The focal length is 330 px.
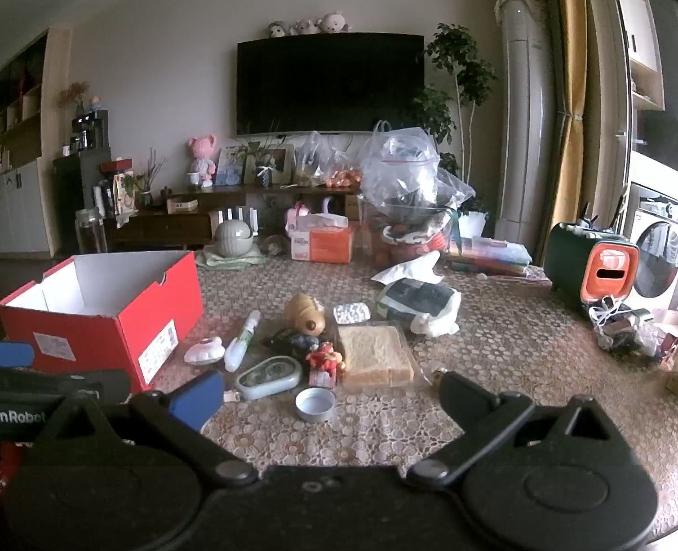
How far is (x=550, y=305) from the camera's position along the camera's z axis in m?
0.550

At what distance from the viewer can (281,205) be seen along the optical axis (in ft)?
6.928

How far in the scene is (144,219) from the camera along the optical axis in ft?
6.659

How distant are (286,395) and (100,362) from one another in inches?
8.75

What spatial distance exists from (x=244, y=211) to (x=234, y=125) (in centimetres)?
61.9

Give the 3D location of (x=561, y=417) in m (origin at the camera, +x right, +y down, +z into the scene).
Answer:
(0.059, 0.036, 0.068)

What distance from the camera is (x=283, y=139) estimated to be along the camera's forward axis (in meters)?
2.044

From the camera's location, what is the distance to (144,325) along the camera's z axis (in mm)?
332

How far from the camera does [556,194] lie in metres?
1.417

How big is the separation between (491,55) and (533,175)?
792 mm

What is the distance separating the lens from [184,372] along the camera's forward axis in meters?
0.368

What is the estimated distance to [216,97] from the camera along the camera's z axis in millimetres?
1977

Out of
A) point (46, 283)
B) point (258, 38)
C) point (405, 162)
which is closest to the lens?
point (46, 283)

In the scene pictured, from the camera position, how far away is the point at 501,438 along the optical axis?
6.3 cm

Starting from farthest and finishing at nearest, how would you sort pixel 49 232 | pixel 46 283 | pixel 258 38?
pixel 49 232 > pixel 258 38 > pixel 46 283

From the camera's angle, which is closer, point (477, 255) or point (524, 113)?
point (477, 255)

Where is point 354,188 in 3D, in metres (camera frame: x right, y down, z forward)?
(0.090, -0.501, 1.876)

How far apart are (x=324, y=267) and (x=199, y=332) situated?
323 mm

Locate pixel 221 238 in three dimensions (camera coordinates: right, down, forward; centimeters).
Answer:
(-26.1, -8.4, 71.3)

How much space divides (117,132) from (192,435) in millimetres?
2997

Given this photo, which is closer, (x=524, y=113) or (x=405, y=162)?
(x=405, y=162)

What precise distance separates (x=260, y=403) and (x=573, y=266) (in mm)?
590

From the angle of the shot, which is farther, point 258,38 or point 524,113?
point 258,38
